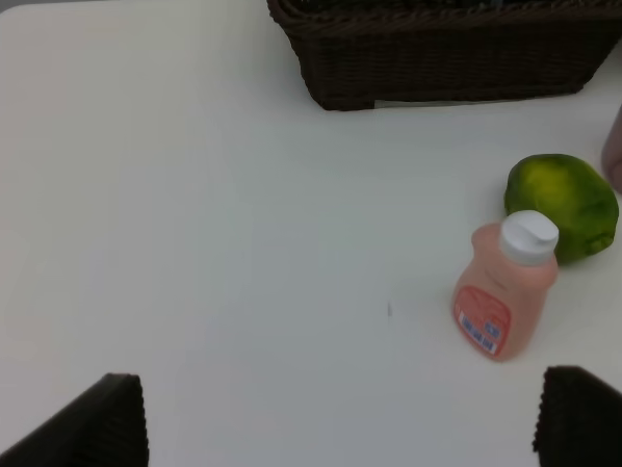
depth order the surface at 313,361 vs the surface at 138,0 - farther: The surface at 138,0.
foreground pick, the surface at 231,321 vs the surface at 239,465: The surface at 239,465.
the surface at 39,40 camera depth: 606 mm.
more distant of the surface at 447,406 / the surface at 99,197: The surface at 99,197.
